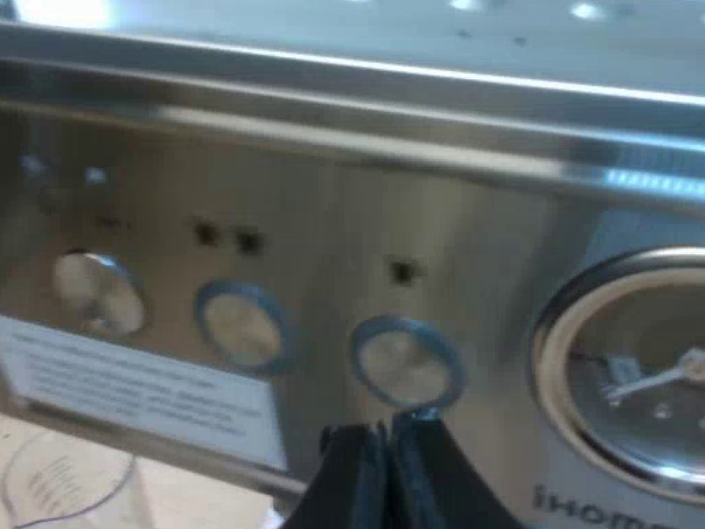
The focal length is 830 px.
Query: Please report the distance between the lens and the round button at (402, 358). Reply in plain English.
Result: Maybe 138 mm.
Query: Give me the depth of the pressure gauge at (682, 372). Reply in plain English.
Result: 118 mm, roughly.
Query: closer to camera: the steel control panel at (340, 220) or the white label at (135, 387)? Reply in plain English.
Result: Closer: the steel control panel
